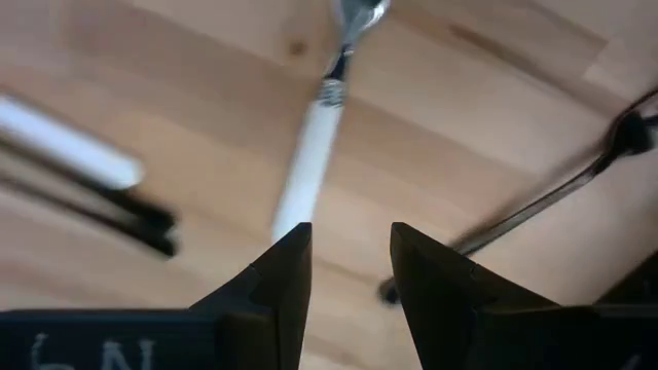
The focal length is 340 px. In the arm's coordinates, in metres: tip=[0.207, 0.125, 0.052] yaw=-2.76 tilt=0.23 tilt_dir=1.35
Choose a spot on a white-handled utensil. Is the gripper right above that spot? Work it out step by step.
White-handled utensil: at (308, 154)
Where the gripper would land: (367, 155)
Gap right in the image ≈ -0.027 m
Gap up in the image ≈ 0.001 m
Image right, in the arm's axes = (cos(yaw), sin(yaw)) = (cos(-2.76), sin(-2.76)) = (-0.928, -0.372)
Image up, in the arm's axes = (-sin(yaw), cos(yaw)) = (0.372, -0.928)
Move = gap right · image right + gap up · image up = -0.027 · (-0.928, -0.372) + 0.001 · (0.372, -0.928) = (0.025, 0.009) m
Target = tip + move = (0.207, 0.125) + (0.025, 0.009) = (0.232, 0.134) m
Distance to move = √(0.025² + 0.009²) = 0.027 m
Lined up (within 0.02 m)? 0.027 ≥ 0.02, so no
